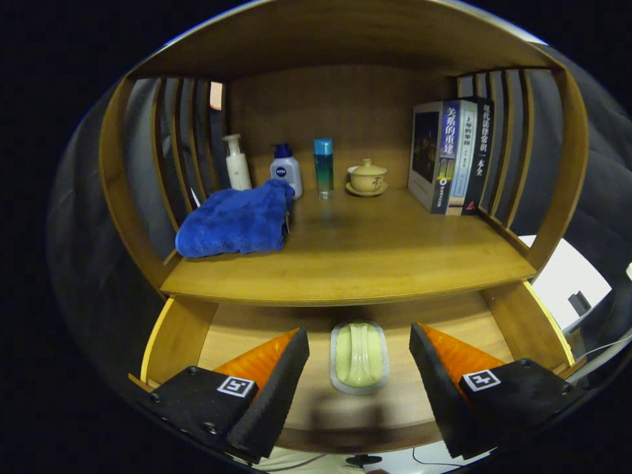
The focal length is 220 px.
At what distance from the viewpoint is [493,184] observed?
28.6cm

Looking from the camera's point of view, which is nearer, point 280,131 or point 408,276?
point 408,276

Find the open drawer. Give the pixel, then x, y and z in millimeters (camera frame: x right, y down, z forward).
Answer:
(239,329), at (-139, 177, 324)

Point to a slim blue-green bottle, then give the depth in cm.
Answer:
(324, 167), 41.7 cm

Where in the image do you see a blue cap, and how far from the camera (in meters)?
(282,151), 0.407 meters

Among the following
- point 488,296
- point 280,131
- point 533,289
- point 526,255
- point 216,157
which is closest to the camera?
point 533,289

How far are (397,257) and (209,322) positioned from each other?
0.345 metres

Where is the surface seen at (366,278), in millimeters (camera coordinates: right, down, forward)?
(56, 55, 236)

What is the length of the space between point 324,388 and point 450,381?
0.770 ft

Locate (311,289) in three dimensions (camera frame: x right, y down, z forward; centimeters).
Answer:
(-0.6, 6.6, 23.3)

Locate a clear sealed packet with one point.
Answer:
(359,357)

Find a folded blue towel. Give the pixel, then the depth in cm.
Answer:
(236,222), 27.4 cm

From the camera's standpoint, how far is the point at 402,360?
0.777 ft

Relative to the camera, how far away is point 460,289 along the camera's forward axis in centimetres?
19.8

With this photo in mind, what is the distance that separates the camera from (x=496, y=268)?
20.9 centimetres

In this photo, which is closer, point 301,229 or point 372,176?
point 301,229

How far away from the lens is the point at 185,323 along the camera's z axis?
10.50 inches

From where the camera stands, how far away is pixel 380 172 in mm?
405

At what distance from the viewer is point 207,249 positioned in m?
0.272

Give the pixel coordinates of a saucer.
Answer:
[367, 194]

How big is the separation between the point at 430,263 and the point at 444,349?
0.174m

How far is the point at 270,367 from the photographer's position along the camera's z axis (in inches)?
3.61

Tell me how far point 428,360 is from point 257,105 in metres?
0.569
